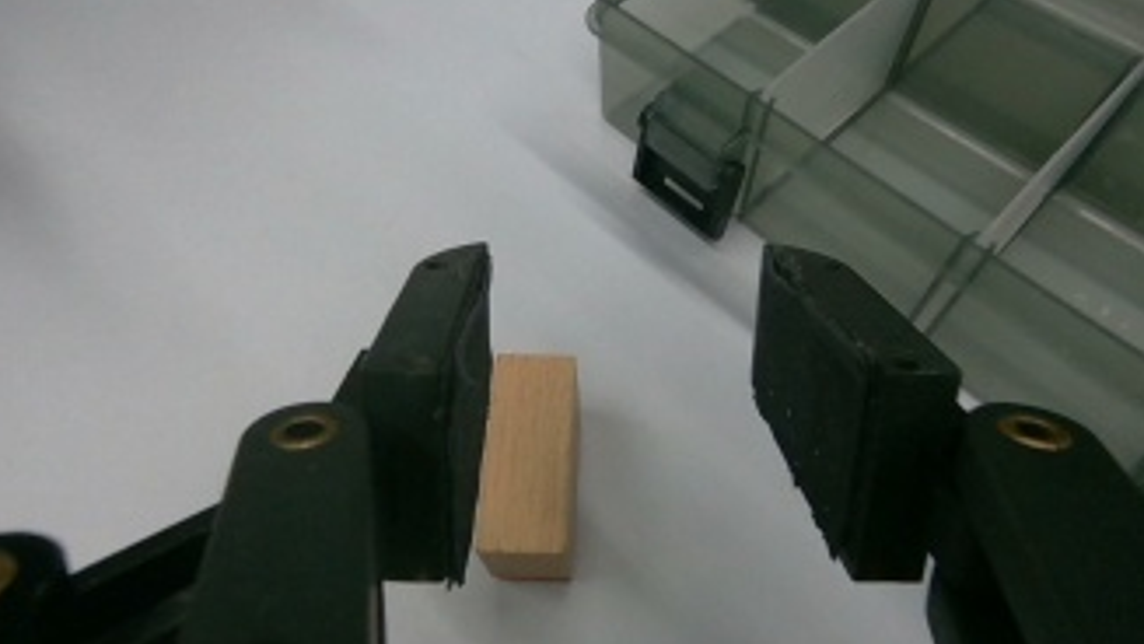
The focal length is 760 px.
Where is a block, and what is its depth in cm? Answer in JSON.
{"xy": [530, 460], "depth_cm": 13.0}
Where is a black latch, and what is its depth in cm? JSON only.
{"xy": [683, 183], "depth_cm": 17.9}
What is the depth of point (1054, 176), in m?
0.160
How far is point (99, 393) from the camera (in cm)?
16.7
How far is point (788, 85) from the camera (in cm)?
15.7
